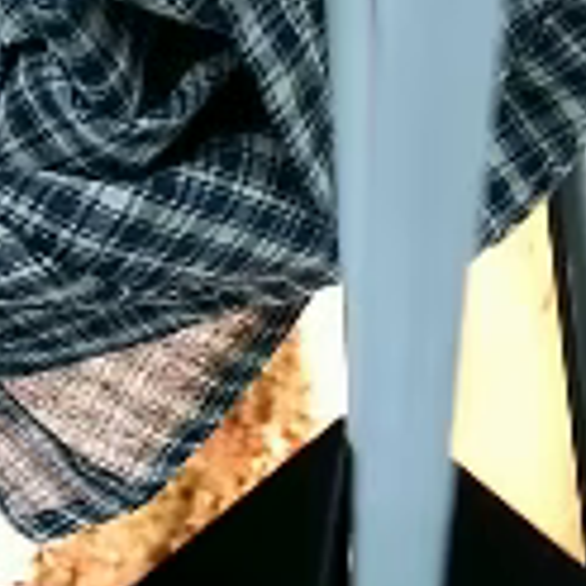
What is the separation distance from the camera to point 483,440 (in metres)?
0.336

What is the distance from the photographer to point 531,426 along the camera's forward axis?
33.9cm

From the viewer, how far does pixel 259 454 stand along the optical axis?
31.8 cm

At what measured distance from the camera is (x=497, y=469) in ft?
1.106

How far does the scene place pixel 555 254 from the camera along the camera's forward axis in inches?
13.22

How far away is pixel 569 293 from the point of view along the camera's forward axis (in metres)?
0.338

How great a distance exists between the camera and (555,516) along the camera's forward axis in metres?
0.343

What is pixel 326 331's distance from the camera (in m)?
0.317
